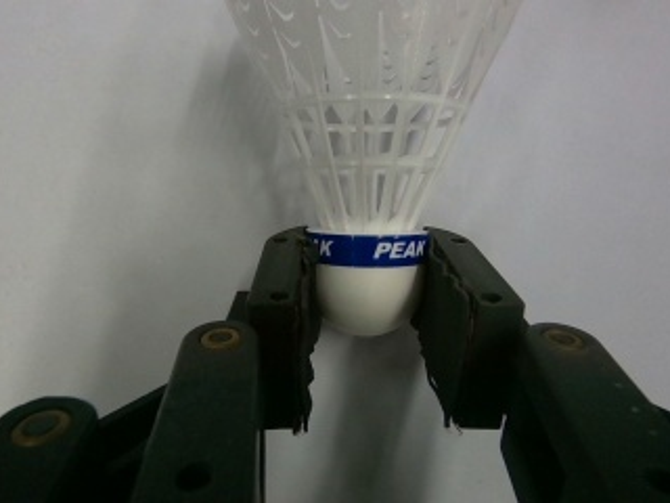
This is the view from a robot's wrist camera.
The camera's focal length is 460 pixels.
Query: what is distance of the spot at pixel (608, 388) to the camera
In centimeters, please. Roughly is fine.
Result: Looks like 6 cm.
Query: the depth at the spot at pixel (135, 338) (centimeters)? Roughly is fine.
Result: Roughly 11 cm.
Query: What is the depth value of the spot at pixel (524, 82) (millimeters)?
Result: The camera is 125 mm from the spot at pixel (524, 82).
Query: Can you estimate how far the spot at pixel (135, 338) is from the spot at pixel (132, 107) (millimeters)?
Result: I get 62 mm.
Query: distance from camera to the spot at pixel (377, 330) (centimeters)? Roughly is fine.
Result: It's about 9 cm away.
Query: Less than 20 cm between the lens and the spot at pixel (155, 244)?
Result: yes
